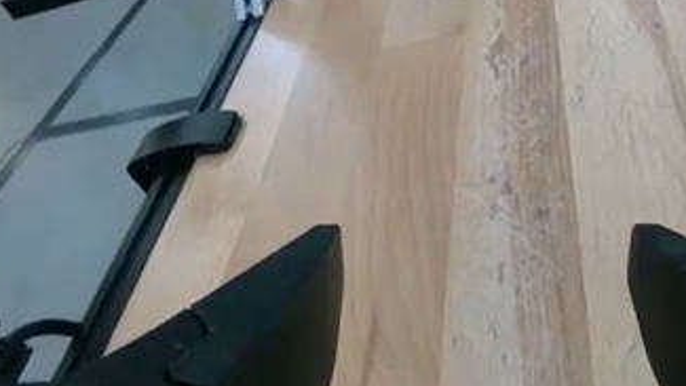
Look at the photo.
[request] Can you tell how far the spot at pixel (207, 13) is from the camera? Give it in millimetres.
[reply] 2509 millimetres
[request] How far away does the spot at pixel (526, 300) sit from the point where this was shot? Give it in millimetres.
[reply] 220 millimetres
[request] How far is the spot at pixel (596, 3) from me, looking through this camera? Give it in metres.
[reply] 0.315 metres
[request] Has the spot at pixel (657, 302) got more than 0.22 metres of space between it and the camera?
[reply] no
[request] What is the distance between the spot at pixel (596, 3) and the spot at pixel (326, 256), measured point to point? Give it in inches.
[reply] 10.8 inches
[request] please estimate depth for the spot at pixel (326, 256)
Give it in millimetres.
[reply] 93 millimetres
